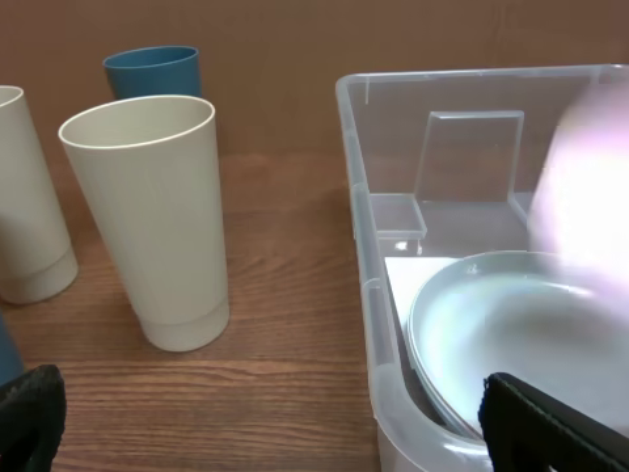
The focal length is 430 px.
Comparing the point at (x=321, y=79) and the point at (x=490, y=404), the smaller distance from the camera belongs to the point at (x=490, y=404).
The point at (x=100, y=189) sits 22.2 cm from the camera.
Looking through the camera, the point at (x=237, y=96) is about 56.4 cm away.
The Euclidean distance from the point at (x=321, y=79) to the point at (x=237, y=96) measures 11.3 cm.
